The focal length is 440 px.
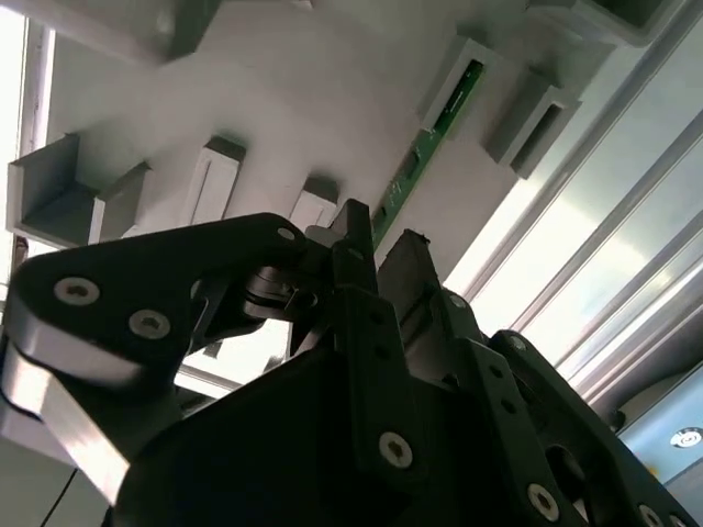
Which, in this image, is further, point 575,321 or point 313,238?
point 575,321

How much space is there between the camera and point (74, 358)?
6.6 centimetres

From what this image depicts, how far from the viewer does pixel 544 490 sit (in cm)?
6.9

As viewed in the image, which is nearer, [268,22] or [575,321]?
[268,22]

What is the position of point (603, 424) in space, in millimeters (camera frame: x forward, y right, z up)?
(101, 59, -38)

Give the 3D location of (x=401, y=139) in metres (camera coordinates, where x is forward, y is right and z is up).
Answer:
(0.195, 0.023, 0.054)

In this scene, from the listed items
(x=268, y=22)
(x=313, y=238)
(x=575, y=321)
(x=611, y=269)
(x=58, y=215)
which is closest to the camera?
(x=313, y=238)

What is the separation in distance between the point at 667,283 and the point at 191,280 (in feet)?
0.853

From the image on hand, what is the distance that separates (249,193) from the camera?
210 mm

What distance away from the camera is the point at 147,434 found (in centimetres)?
6.6

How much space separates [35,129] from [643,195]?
0.298 meters

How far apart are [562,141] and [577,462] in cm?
15.4

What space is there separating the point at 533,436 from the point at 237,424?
0.054 m

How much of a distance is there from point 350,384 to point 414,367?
0.051 m

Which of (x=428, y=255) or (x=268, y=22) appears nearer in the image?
(x=428, y=255)

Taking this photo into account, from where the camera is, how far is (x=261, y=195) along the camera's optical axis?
0.211 metres

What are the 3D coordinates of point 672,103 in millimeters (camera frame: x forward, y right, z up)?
(190, 142, 69)

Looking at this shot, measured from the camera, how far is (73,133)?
0.653 ft

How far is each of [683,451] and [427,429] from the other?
0.873ft

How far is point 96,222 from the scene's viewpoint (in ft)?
0.590

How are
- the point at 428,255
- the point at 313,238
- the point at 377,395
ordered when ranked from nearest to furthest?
the point at 377,395
the point at 313,238
the point at 428,255

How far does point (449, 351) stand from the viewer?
0.102 meters

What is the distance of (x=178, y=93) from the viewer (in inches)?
7.37
